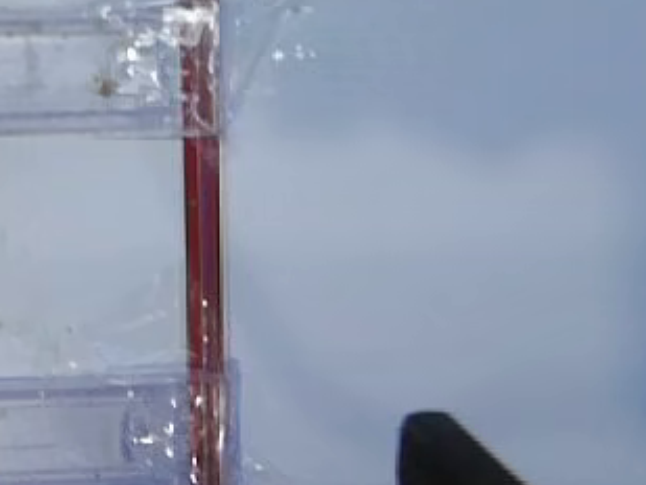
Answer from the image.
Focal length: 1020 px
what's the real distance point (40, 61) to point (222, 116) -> ~0.053 m.
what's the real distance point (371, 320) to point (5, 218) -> ~0.109 m.
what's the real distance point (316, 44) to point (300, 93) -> ~0.014 m.
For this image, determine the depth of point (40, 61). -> ~0.278 m.
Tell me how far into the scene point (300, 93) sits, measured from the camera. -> ~0.290 m.
